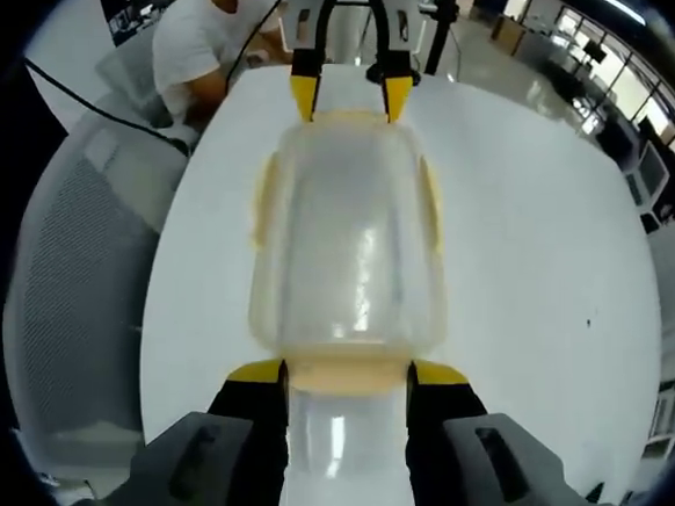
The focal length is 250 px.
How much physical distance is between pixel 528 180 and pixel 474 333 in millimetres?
263

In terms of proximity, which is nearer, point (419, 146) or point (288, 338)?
point (288, 338)

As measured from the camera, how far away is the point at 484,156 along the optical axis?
0.295m

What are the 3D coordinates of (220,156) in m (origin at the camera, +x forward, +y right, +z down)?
(0.285, -0.156, -0.129)

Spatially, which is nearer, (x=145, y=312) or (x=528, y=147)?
(x=145, y=312)

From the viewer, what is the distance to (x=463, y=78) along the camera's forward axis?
6.051 feet

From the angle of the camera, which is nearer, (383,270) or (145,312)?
(383,270)

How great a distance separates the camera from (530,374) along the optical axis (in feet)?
0.609

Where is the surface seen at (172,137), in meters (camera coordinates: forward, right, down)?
(0.541, -0.486, -0.337)

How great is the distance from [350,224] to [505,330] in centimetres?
19.6

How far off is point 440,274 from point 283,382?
0.590 feet

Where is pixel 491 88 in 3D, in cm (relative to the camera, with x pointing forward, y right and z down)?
(183.5, 165.7, -179.8)

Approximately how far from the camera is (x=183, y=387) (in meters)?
0.182

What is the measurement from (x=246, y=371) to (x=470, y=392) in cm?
9.0

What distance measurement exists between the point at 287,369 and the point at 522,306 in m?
0.256

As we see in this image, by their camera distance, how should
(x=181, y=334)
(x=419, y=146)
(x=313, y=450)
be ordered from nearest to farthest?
(x=313, y=450)
(x=181, y=334)
(x=419, y=146)

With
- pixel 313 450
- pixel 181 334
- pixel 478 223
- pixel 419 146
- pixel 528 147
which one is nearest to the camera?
pixel 313 450

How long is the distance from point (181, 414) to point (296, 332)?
0.547 ft

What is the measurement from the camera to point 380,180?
0.200 meters

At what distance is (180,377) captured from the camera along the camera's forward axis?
0.185m

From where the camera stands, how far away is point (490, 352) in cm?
19.8

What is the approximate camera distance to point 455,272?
23.0cm

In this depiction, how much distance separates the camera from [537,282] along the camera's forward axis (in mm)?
225
